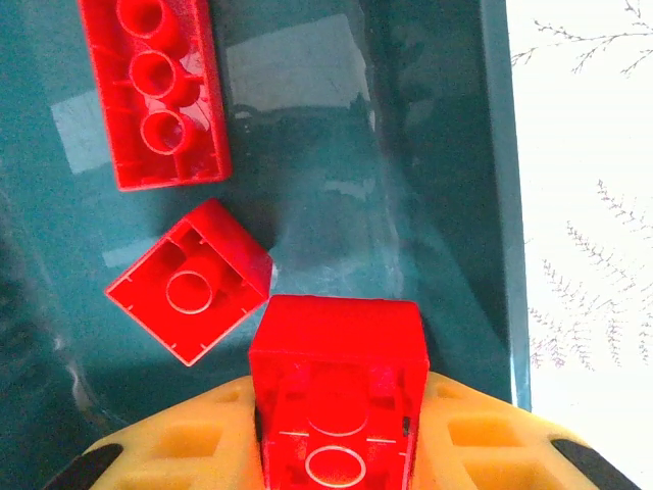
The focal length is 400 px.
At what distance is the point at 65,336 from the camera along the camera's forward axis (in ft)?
0.488

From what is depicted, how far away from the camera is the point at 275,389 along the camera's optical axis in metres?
0.072

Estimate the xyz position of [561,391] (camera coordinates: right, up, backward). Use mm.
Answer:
(106, -67, -180)

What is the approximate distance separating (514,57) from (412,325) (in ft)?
0.389

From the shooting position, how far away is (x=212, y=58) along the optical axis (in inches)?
4.74

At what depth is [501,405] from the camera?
0.074 meters

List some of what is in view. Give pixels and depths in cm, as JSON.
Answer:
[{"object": "red brick", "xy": [337, 357], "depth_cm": 6.9}]

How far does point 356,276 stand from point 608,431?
0.488ft

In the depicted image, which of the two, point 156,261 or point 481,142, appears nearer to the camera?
point 481,142

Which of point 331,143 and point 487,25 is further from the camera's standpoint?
point 331,143

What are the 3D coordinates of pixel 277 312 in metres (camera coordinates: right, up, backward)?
(-0.010, -0.013, -0.079)

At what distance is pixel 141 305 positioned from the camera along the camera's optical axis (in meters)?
0.114

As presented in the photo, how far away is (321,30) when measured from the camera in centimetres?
13.3

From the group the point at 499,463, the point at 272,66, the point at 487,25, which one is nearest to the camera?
the point at 499,463

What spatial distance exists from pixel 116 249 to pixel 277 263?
0.192 ft

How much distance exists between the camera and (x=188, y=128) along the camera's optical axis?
4.64 inches

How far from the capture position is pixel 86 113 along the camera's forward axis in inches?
5.23
